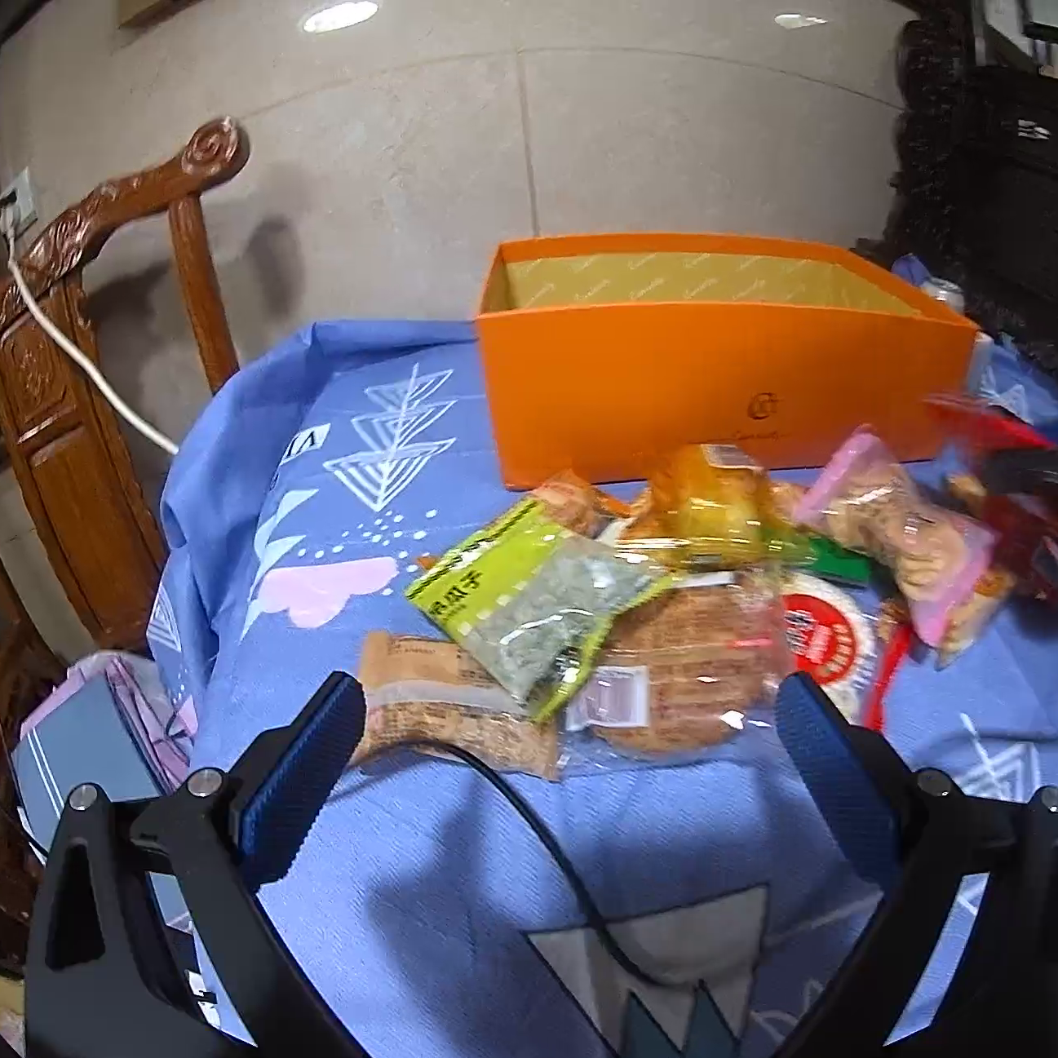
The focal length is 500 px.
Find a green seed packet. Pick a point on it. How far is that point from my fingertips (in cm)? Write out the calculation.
Where the fingertips would meet: at (568, 668), depth ≈ 13.1 cm
Green seed packet: at (528, 604), depth ≈ 19.4 cm
Forward = object depth − fingertip depth = 19.4 − 13.1 = 6.3 cm
Right of the fingertips ≈ -1.6 cm
Down from the fingertips ≈ -0.9 cm
Total distance = √(forward² + right² + down²) = √(6.3² + (-1.6)² + (-0.9)²) = 6.6 cm
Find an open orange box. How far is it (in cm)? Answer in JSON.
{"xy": [706, 382], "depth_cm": 26.4}
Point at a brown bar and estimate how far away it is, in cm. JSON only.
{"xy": [431, 701], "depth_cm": 18.1}
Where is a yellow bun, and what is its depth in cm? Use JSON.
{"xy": [706, 498], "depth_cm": 21.2}
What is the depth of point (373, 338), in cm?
45.5
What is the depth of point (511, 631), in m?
0.187
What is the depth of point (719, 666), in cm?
17.7
